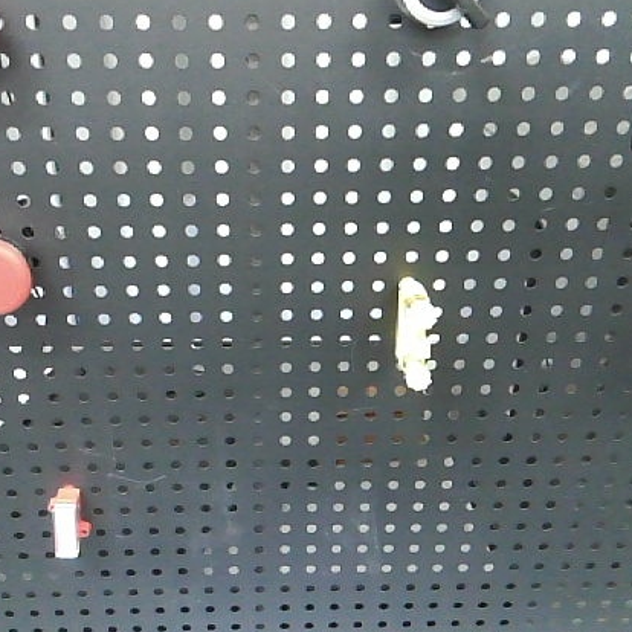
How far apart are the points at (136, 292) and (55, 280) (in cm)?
4.1
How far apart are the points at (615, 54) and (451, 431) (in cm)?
20.7
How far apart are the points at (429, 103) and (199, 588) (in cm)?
31.8
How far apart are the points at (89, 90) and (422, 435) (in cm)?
25.1
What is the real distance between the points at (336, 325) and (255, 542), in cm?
15.2
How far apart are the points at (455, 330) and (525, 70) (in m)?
0.131
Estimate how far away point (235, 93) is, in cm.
34.4
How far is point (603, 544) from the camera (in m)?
0.465
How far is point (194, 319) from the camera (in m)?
0.394
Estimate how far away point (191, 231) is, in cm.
37.1
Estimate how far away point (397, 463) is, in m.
0.435
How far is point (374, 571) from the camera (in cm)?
47.2
